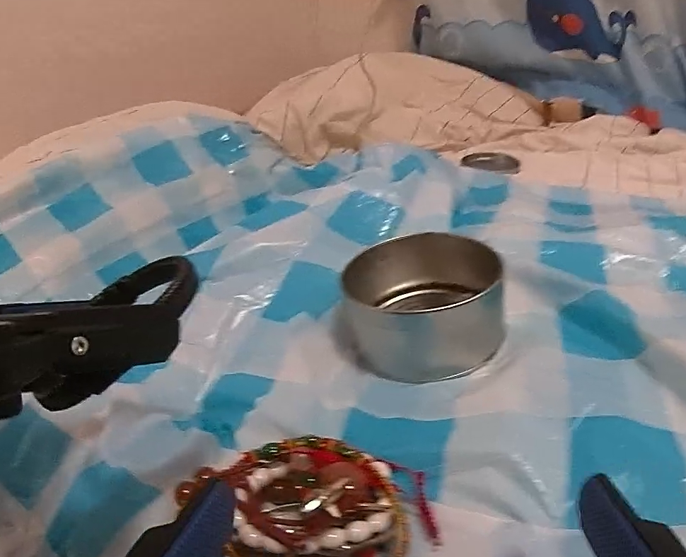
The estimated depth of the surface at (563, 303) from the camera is 26.0 centimetres.
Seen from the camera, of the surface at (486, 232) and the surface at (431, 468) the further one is the surface at (486, 232).
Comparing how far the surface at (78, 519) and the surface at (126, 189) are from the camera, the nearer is the surface at (78, 519).
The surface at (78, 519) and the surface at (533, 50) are 117.1 centimetres apart.
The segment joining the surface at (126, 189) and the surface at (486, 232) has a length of 36.6 centimetres.
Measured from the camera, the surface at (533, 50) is 90.7 centimetres away.
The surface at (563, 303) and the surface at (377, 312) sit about 13.0 centimetres from each other.
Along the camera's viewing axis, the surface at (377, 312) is 22.9 centimetres out.
